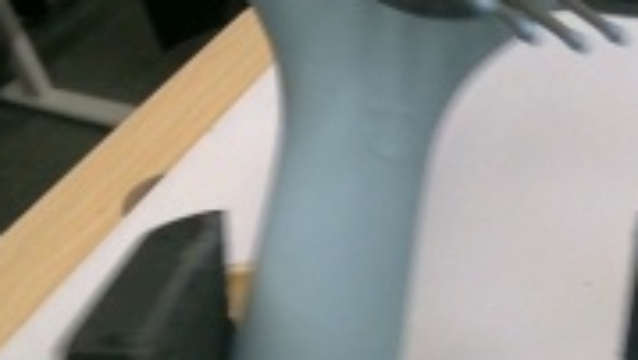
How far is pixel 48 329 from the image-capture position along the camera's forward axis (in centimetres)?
42.0

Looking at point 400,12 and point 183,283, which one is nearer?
point 183,283

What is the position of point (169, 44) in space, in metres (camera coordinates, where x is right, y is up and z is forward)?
(-0.323, 0.293, 1.725)

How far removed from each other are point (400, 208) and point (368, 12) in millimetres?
28

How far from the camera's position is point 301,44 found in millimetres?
110

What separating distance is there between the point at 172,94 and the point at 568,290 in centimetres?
35.9

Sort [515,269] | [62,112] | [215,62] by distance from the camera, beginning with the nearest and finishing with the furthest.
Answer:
[515,269]
[215,62]
[62,112]

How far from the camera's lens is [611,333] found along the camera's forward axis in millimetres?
349

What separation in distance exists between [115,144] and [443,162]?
0.252m

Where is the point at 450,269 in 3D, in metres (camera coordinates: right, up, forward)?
(0.069, -0.047, 0.398)

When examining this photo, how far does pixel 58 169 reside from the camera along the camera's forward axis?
1.758 metres

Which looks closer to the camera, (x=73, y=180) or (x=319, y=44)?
(x=319, y=44)

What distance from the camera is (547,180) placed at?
1.427 feet

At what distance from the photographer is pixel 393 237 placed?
0.110 meters

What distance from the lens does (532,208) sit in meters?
0.419

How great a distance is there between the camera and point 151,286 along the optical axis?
8.2cm

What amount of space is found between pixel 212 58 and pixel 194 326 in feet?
1.899

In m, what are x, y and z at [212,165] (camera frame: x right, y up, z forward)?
(-0.068, 0.009, 0.504)

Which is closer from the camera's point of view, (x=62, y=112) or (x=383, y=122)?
(x=383, y=122)

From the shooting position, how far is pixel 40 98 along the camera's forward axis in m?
1.947

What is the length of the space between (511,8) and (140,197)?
440 mm

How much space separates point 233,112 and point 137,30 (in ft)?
5.785

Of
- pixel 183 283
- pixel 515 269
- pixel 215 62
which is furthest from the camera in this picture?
pixel 215 62
